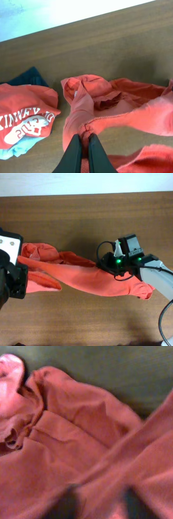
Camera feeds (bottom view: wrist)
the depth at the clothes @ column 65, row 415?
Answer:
about 0.204 metres
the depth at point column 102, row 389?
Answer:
about 0.165 metres
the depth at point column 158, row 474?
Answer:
about 0.115 metres
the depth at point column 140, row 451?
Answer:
about 0.132 metres
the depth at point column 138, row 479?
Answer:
about 0.120 metres
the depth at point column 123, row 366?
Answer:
about 0.145 metres
